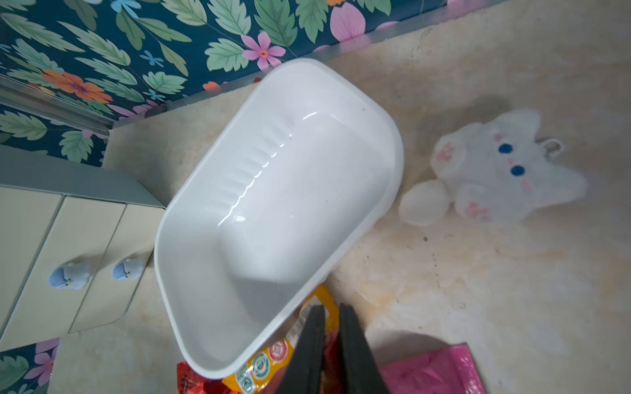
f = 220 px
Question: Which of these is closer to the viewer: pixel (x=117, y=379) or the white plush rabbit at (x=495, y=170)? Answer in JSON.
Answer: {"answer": "white plush rabbit at (x=495, y=170)"}

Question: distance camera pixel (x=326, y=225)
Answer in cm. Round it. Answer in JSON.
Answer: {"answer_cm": 22}

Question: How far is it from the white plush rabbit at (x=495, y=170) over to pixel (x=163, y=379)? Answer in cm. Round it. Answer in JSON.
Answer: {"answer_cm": 41}

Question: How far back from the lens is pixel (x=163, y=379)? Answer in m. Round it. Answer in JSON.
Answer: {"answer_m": 0.27}

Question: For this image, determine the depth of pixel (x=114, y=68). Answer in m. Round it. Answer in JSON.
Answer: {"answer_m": 0.35}

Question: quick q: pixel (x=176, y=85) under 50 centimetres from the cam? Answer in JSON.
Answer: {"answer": true}

